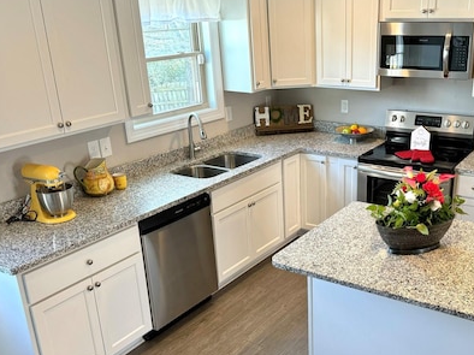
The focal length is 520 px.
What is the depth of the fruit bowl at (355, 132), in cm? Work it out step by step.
Edge pixels: (337, 135), (374, 130)
Actual span ≈ 32.6 cm
Span in pixels = √((374 - 337)² + (135 - 130)²) = 37 px
Depth = focal length × actual span / span in pixels = 520 × 32.6 / 37 = 458.2 cm
